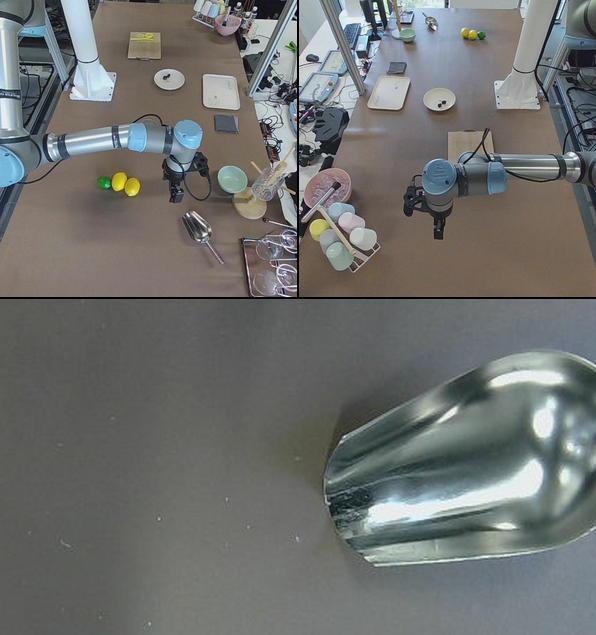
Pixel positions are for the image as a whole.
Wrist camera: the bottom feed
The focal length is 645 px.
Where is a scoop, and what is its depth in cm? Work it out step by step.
Pixel: (475, 461)
Edges: (483, 366), (564, 543)
Size in pixels = √((564 - 483)² + (543 - 366)²) = 195 px
Real size ≈ 9.8 cm
Distance from the camera = focal length · real size / size in pixels = 645 · 9.8 / 195 = 32.4 cm
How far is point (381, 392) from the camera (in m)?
0.344
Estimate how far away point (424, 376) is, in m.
0.345
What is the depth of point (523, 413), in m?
0.321
